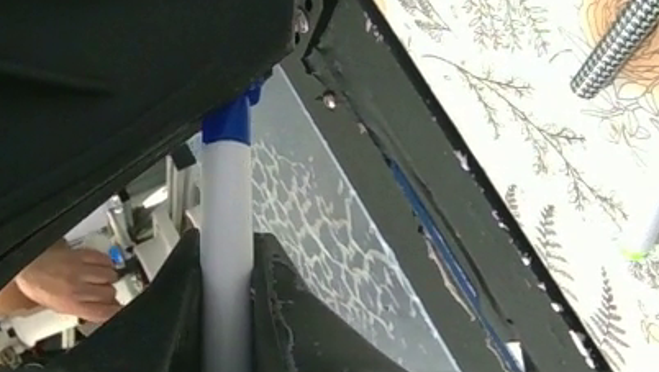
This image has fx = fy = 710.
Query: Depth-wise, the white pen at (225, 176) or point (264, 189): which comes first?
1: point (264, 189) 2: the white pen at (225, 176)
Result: 2
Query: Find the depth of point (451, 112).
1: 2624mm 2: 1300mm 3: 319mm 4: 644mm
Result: 3
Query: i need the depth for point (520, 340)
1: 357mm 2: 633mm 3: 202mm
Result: 1
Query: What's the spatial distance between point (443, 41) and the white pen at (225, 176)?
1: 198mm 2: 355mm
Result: 1
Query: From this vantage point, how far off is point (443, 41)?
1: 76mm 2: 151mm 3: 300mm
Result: 3
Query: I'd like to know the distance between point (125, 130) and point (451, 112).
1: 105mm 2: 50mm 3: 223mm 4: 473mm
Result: 3
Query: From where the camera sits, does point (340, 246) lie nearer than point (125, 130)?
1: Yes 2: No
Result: 2
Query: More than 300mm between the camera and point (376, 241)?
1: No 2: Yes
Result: 2
